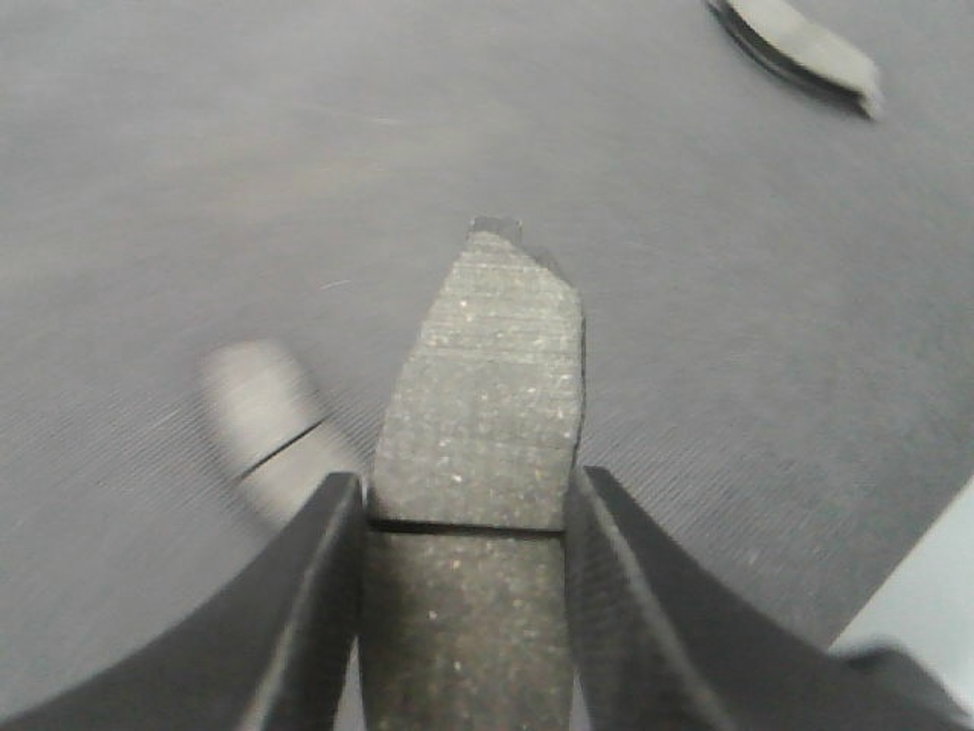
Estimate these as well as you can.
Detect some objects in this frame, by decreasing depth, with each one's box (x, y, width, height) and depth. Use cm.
1. beige oblong object: [708, 0, 175, 119]; 39.8 cm
2. beige oblong object: [202, 341, 121, 136]; 31.5 cm
3. gray and black object: [0, 469, 965, 262]; 7.5 cm

